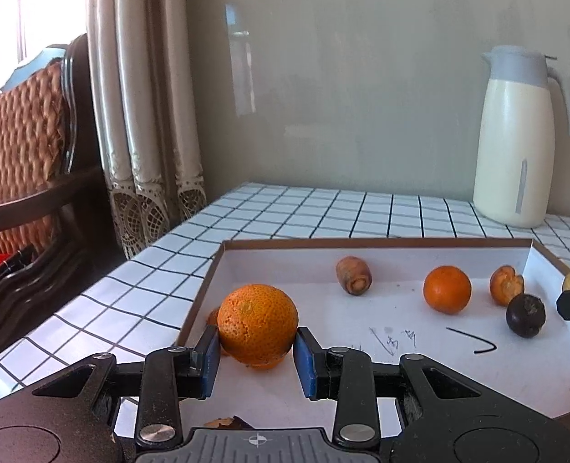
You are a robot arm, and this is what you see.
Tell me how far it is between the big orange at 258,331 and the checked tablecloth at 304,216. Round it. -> 36 centimetres
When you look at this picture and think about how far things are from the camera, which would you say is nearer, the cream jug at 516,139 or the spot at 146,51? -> the cream jug at 516,139
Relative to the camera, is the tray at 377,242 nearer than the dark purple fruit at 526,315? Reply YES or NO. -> NO
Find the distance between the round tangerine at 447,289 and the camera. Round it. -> 25 centimetres
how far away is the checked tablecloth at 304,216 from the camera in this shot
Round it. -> 49 centimetres
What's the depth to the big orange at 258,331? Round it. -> 14 centimetres
